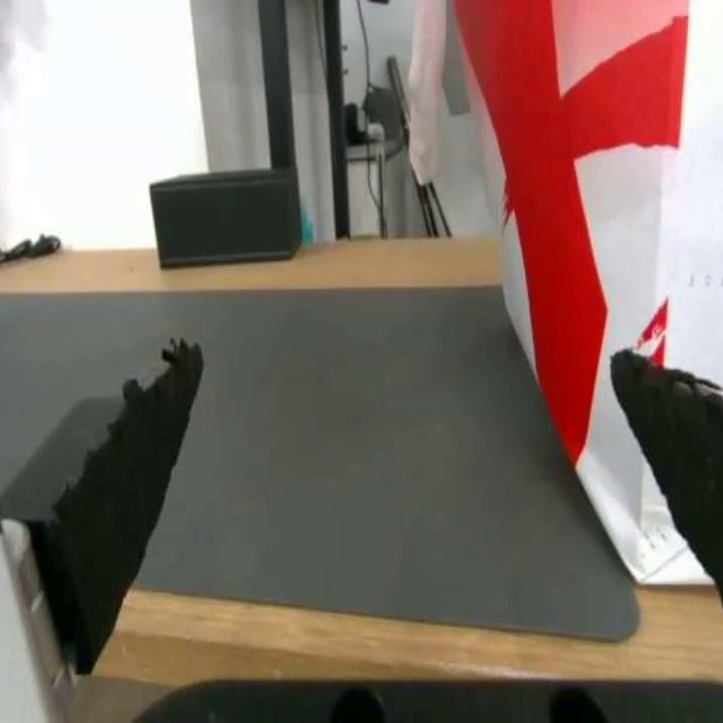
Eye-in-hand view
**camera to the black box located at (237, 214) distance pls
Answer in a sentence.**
From where the picture was taken, the black box located at (237, 214) is about 71.8 centimeters away.

